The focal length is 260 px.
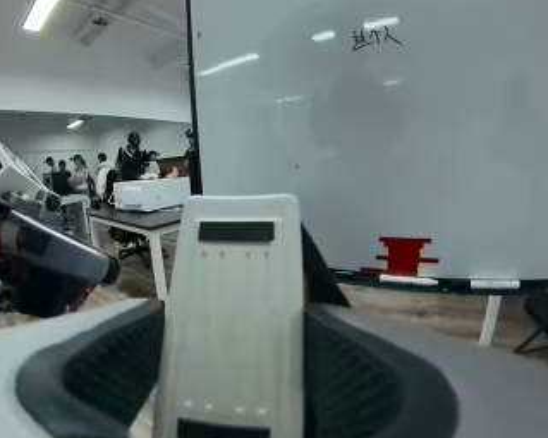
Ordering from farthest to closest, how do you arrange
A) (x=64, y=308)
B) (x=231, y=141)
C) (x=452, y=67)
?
(x=231, y=141) > (x=452, y=67) > (x=64, y=308)

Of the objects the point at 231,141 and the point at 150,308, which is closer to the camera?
the point at 150,308

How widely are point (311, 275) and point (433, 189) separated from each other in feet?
1.654

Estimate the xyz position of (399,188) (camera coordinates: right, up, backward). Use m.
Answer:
(0.268, 0.059, -0.536)

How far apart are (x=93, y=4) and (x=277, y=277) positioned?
4394 millimetres

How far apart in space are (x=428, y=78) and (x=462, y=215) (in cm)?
28.5

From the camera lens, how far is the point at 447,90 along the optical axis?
0.443 m

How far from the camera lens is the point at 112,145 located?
4746 mm

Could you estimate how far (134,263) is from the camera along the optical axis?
3007mm

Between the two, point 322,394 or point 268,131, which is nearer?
point 322,394

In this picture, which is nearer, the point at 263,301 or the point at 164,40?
the point at 263,301

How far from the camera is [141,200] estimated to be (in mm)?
1994

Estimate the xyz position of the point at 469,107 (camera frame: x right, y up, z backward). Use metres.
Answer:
(0.397, 0.202, -0.433)

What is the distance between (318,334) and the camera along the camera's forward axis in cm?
8.8

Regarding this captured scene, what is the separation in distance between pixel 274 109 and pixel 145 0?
12.335 ft

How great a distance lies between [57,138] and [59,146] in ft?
0.592

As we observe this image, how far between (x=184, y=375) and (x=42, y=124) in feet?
19.234

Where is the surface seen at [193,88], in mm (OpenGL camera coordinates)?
(-252, 415, -729)

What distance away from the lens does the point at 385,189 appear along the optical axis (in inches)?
21.64

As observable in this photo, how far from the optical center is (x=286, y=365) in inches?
3.52

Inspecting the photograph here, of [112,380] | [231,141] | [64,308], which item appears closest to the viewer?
[112,380]

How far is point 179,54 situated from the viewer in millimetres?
4337

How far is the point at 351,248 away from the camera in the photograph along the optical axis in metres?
0.613
